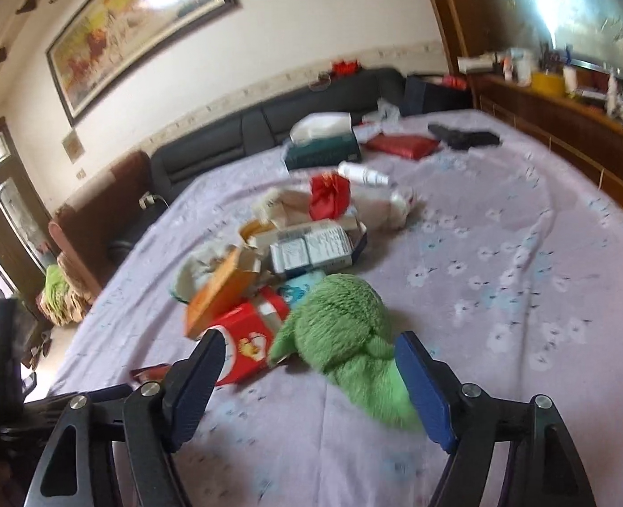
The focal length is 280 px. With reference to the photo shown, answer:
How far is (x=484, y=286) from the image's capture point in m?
0.213

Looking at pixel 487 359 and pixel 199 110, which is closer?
pixel 487 359

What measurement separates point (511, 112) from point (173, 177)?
1.954 m

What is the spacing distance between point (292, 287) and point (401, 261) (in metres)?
0.114

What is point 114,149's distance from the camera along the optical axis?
186.9cm

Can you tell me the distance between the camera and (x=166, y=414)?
2.53 inches

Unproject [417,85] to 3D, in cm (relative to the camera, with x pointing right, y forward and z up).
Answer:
(49.7, 104.7, 79.0)

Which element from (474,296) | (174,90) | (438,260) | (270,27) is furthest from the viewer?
(174,90)

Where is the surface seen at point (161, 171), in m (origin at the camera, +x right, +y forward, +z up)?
(-1.089, 1.721, 0.600)

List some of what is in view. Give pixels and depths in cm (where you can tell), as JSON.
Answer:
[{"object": "black sofa", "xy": [270, 130], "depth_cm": 147.3}, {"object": "green cloth", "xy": [342, 321], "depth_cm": 17.6}, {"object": "red pouch", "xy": [403, 145], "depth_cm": 47.6}, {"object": "wooden sideboard", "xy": [582, 130]}, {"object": "dark green tissue box", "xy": [323, 148], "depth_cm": 49.2}]

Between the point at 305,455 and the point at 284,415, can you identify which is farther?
the point at 284,415

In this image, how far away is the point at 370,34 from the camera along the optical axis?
1254 mm

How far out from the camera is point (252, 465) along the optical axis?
0.153m

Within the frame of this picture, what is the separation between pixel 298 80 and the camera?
1502 mm

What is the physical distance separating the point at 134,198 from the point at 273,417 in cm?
206.5

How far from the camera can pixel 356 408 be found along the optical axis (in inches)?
6.76

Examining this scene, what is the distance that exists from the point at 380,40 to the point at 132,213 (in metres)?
2.041

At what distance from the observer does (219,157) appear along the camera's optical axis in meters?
1.594
